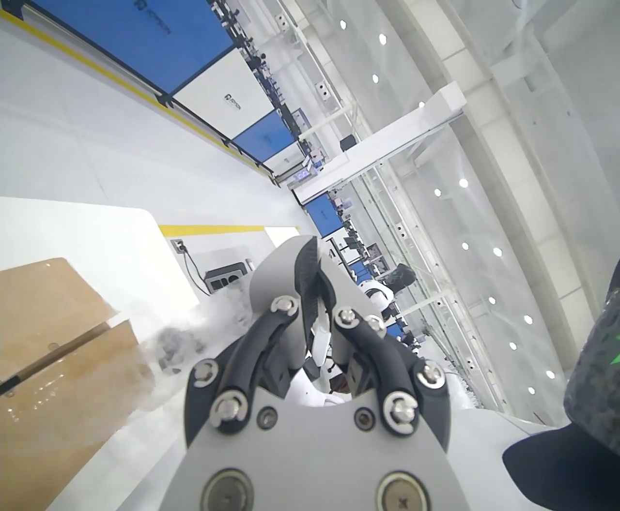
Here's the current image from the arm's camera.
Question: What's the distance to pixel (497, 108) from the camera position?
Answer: 11.8 ft

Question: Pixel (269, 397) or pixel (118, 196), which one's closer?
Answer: pixel (269, 397)

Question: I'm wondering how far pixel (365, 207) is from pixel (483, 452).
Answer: 23.0 ft

